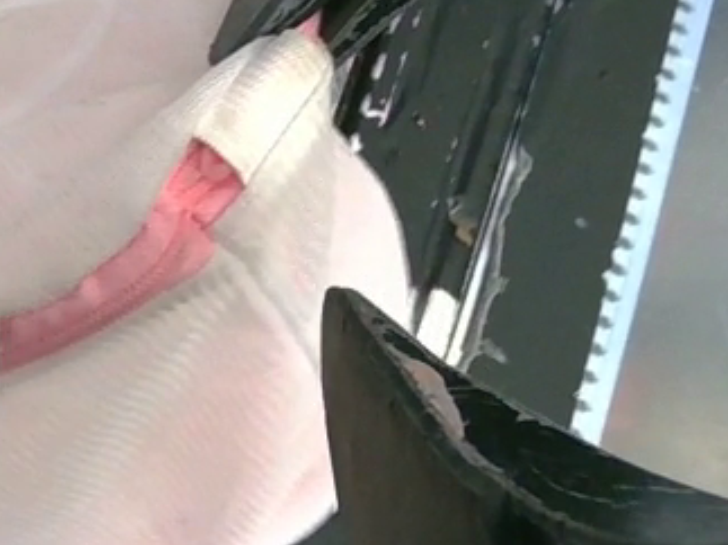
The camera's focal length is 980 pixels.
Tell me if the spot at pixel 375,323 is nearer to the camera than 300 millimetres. yes
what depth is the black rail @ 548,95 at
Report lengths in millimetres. 398 millimetres
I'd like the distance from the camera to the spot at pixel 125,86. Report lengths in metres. 0.169 metres
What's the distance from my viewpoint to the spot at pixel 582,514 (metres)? 0.073 metres
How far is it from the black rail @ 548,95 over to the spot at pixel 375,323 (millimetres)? 290 millimetres
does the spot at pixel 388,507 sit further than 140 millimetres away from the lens no
